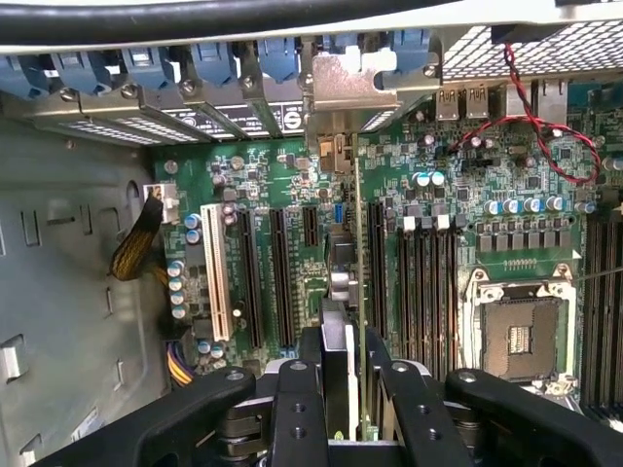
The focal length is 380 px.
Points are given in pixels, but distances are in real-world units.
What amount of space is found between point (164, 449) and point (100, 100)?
111 mm

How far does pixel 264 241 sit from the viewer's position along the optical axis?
24.6cm

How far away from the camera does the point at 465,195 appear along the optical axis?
242 mm

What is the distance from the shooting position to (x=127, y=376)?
20.5 centimetres

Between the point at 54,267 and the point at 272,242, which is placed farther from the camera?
the point at 272,242

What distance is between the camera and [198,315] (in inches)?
9.88

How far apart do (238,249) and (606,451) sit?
0.204 meters

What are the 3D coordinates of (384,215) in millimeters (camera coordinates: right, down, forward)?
(47, -14, 245)

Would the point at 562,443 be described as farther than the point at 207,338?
No

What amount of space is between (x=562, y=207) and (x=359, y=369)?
0.193 meters

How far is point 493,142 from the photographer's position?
8.90 inches

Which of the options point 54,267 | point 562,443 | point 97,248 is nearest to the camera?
point 562,443

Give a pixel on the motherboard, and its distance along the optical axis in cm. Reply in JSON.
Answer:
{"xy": [458, 161], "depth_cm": 24.0}

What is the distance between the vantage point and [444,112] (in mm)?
220

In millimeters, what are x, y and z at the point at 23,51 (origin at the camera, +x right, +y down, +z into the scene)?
(-67, -43, 88)

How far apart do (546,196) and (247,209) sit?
0.628 feet

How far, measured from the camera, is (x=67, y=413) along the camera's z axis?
0.508 ft

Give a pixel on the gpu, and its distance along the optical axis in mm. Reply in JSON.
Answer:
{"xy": [338, 363], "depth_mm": 127}

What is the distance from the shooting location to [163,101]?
137 mm
